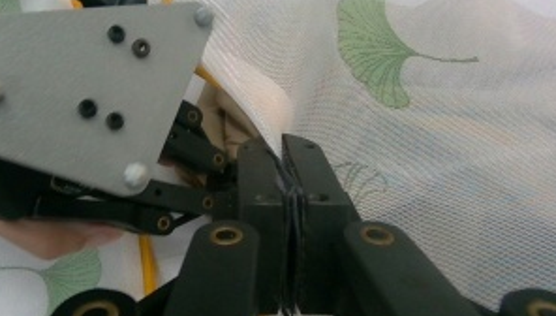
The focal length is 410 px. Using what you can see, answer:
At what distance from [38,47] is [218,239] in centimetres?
5.7

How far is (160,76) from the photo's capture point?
106 millimetres

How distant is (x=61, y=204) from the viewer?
0.14 meters

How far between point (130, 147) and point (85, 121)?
0.01 metres

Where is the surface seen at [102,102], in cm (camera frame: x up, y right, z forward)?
(1.3, -4.1, 9.3)

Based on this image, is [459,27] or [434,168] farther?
[459,27]

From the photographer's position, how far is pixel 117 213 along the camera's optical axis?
0.15 meters

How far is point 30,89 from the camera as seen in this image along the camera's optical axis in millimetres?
82

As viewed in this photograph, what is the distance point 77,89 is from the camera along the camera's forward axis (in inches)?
3.49

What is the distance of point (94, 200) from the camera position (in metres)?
0.15

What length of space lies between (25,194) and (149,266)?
0.09 metres

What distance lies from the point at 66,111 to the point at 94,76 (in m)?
0.01

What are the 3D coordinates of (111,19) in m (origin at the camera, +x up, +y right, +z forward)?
(0.033, -0.040, 0.095)

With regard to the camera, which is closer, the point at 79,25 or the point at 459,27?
the point at 79,25

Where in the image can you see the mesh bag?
(455, 110)

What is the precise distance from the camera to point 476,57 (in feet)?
0.86

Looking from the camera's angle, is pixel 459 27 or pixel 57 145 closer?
pixel 57 145

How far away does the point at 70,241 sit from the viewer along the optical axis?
158 mm
